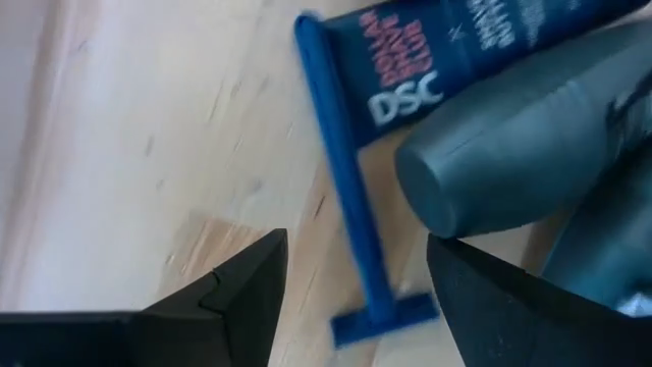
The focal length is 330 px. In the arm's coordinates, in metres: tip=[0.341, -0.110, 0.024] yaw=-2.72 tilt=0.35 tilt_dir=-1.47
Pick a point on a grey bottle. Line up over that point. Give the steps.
Grey bottle: pixel (510, 153)
Where the gripper would land: (358, 242)
Error right in the picture ~ 0.036 m
Error up in the picture ~ 0.028 m
Picture right, in the arm's axes = (cos(yaw), sin(yaw)) = (cos(-2.72), sin(-2.72)) = (-0.912, -0.409)
Picture up, in the arm's axes = (-sin(yaw), cos(yaw)) = (0.409, -0.912)
Move = error right * picture right + error up * picture up = 0.036 * (-0.912, -0.409) + 0.028 * (0.409, -0.912) = (-0.021, -0.040) m
New position = tip + move = (0.341, -0.110) + (-0.021, -0.040) = (0.320, -0.150) m
Distance to move = sqrt((-0.021)**2 + (-0.040)**2) = 0.045 m
Lined up before moving (within 0.02 m)? 0.045 >= 0.02, so no
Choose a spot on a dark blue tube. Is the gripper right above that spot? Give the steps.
Dark blue tube: pixel (457, 46)
Where the gripper would land: (358, 242)
Error right in the picture ~ 0.030 m
Error up in the picture ~ 0.062 m
Picture right, in the arm's axes = (cos(yaw), sin(yaw)) = (cos(-2.72), sin(-2.72)) = (-0.912, -0.409)
Picture up, in the arm's axes = (-sin(yaw), cos(yaw)) = (0.409, -0.912)
Move = error right * picture right + error up * picture up = 0.030 * (-0.912, -0.409) + 0.062 * (0.409, -0.912) = (-0.002, -0.069) m
New position = tip + move = (0.341, -0.110) + (-0.002, -0.069) = (0.339, -0.179) m
Distance to move = sqrt((-0.002)**2 + (-0.069)**2) = 0.069 m
Lined up (within 0.02 m)? 0.069 >= 0.02, so no
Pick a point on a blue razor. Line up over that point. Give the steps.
Blue razor: pixel (346, 194)
Where the gripper would land: (358, 242)
Error right in the picture ~ -0.003 m
Error up in the picture ~ 0.017 m
Picture right, in the arm's axes = (cos(yaw), sin(yaw)) = (cos(-2.72), sin(-2.72)) = (-0.912, -0.409)
Picture up, in the arm's axes = (-sin(yaw), cos(yaw)) = (0.409, -0.912)
Move = error right * picture right + error up * picture up = -0.003 * (-0.912, -0.409) + 0.017 * (0.409, -0.912) = (0.010, -0.014) m
New position = tip + move = (0.341, -0.110) + (0.010, -0.014) = (0.351, -0.124) m
Distance to move = sqrt(0.010**2 + (-0.014)**2) = 0.017 m
Lined up before moving (within 0.02 m)? 0.017 < 0.02, so yes
